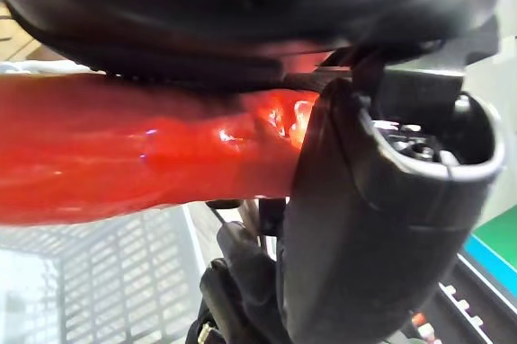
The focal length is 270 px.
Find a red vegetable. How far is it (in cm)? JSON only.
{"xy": [72, 148], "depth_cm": 6.1}
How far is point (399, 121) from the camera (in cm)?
5.6
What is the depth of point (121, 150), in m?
0.064
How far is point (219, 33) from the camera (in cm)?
5.0
